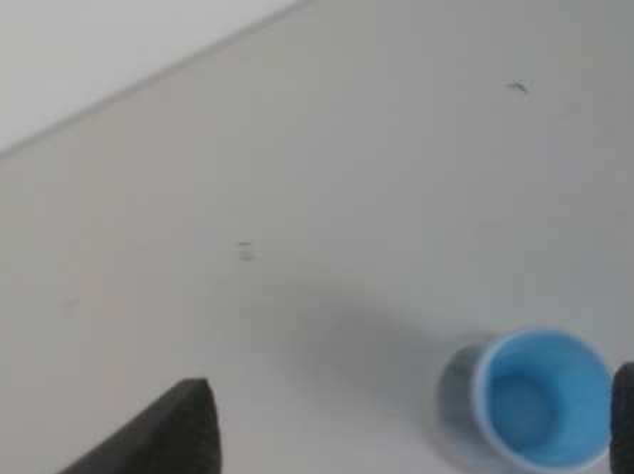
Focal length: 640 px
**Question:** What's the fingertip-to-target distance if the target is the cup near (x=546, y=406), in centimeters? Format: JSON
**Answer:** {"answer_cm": 28.0}

